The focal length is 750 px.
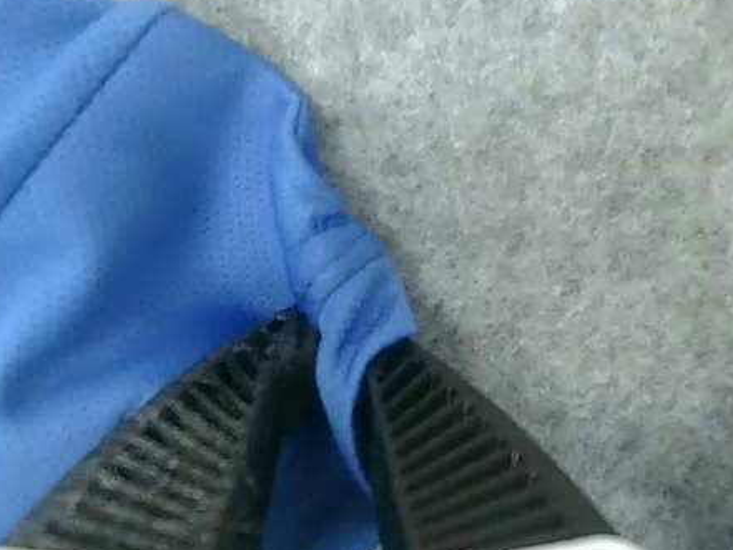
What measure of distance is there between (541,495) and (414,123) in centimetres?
6.4

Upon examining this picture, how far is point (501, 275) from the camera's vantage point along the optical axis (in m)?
0.131

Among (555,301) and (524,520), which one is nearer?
(524,520)

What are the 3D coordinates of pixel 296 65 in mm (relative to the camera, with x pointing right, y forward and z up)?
(-12, 126, 35)

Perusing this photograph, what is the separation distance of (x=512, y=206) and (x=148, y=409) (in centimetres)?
6.7

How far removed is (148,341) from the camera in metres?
0.130

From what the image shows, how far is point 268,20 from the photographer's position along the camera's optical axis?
124mm

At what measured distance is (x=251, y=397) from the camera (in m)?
0.112

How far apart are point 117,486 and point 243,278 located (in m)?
0.044

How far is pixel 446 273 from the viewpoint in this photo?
0.132m

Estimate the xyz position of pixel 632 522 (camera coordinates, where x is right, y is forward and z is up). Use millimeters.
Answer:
(50, 143, -47)

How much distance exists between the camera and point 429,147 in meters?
0.127

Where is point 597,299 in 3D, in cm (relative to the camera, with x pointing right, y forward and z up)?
(4.1, 13.1, -0.4)

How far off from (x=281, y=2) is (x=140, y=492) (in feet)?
0.258

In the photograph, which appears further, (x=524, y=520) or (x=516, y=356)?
(x=516, y=356)

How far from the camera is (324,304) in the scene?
123mm

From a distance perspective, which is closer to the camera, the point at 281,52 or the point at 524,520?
the point at 524,520

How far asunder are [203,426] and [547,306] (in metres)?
0.063

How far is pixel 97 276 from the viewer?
12.2cm

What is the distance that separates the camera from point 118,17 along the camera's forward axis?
0.118 metres

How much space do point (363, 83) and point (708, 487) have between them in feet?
0.319
